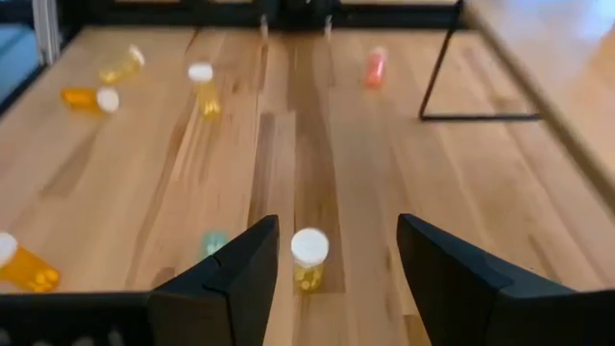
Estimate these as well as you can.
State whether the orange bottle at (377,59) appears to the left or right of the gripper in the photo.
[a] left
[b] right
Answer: [b] right
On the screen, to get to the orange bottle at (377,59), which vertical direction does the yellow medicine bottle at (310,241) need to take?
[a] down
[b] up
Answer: [b] up
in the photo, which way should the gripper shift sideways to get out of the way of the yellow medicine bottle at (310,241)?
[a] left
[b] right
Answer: [b] right
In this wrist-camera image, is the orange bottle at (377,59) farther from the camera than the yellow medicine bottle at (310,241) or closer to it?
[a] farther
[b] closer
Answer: [a] farther
